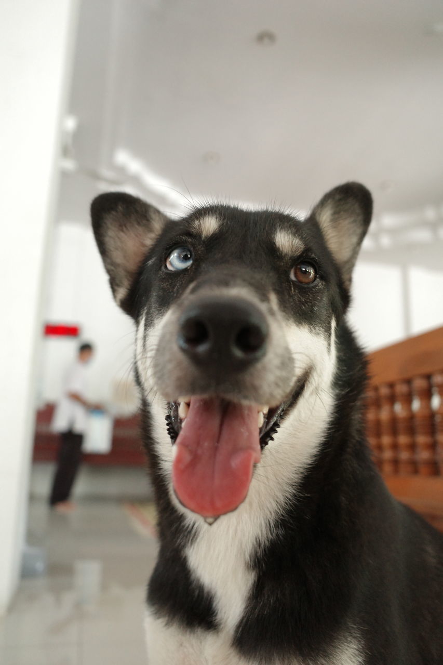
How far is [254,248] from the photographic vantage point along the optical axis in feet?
4.41

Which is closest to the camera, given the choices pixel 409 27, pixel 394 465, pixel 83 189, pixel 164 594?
pixel 164 594

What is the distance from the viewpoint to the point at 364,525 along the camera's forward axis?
1.18m

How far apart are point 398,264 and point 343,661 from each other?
8706 millimetres

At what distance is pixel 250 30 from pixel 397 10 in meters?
1.35

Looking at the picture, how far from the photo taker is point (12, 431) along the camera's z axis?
2.26 metres

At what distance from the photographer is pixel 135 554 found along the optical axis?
3.38m

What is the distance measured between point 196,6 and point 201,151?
222cm

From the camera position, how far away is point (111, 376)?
30.1 feet

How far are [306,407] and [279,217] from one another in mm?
613

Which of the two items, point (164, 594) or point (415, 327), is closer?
point (164, 594)

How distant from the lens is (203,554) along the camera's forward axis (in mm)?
1257

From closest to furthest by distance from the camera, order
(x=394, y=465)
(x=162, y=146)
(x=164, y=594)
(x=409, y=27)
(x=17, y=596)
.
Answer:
(x=164, y=594)
(x=17, y=596)
(x=394, y=465)
(x=409, y=27)
(x=162, y=146)

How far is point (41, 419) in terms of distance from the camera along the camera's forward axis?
24.0 ft

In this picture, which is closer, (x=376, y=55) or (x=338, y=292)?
(x=338, y=292)

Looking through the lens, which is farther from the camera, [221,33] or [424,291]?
[424,291]

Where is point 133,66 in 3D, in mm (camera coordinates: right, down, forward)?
(-953, -2889, 5098)

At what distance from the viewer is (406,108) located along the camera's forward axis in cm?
561

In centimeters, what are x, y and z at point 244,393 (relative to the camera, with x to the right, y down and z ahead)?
(5, 12, 93)

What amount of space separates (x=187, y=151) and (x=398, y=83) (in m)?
2.77

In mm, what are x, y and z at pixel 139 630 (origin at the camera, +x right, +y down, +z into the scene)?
(-350, 1282, 2018)

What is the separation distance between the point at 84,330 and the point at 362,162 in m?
5.69

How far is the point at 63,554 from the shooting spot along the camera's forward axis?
3287 millimetres
